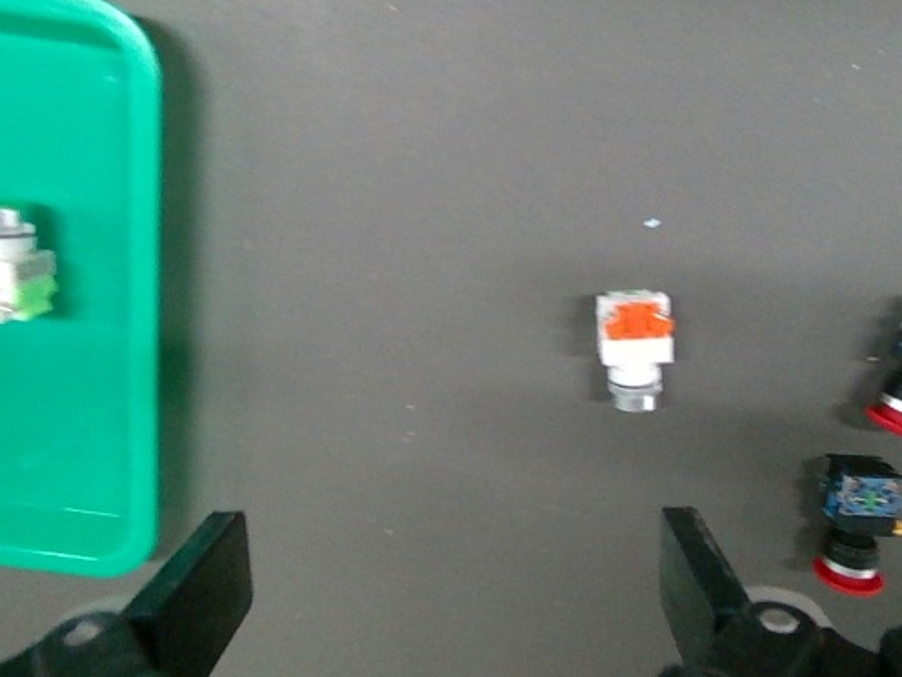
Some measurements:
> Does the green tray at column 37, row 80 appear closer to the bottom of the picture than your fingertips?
No.
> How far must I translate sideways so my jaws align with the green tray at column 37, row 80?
24.0 cm left, roughly.
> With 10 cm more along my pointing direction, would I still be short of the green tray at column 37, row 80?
Yes.
